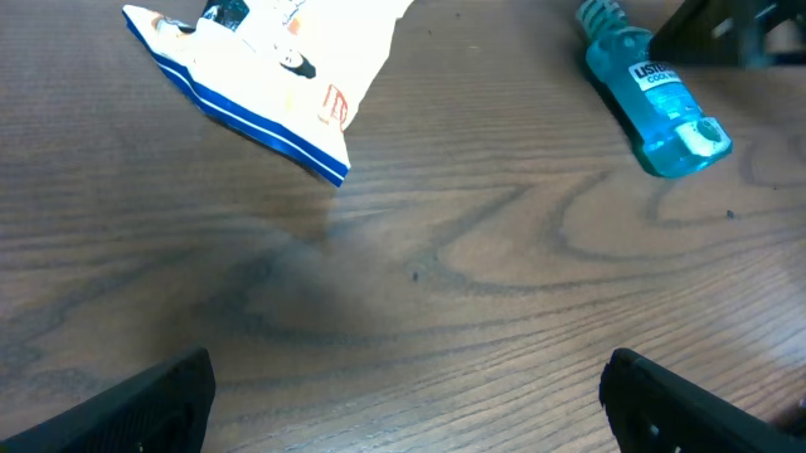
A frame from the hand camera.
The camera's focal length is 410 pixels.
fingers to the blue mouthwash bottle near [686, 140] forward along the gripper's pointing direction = 226 millimeters
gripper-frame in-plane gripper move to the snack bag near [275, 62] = left by 60 millimeters, up by 58 millimeters
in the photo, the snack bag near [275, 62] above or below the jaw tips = above
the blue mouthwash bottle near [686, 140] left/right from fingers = right by 207 millimeters
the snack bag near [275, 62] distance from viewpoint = 188 millimeters
